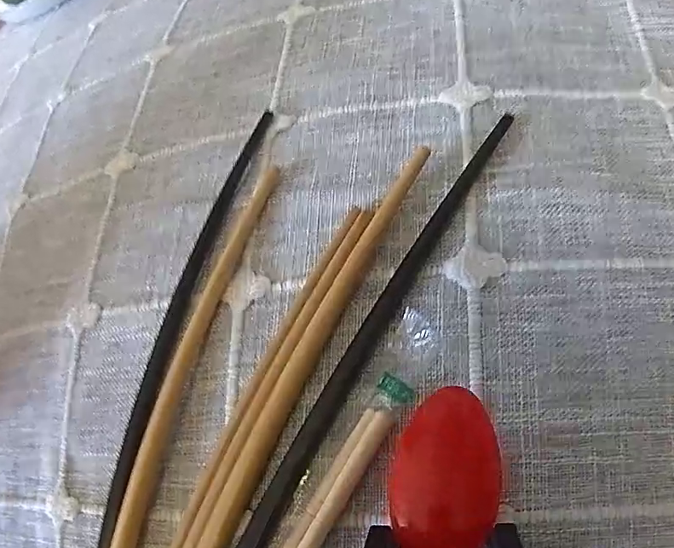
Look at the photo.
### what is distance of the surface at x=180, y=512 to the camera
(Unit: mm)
142 mm

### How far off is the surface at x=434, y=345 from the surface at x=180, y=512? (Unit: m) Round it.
0.09 m

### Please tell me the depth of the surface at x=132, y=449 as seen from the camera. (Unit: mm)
153 mm

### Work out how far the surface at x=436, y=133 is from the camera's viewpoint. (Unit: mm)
171 mm

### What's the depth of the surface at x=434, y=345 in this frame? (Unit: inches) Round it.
5 in

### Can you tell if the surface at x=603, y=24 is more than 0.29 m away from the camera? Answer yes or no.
no

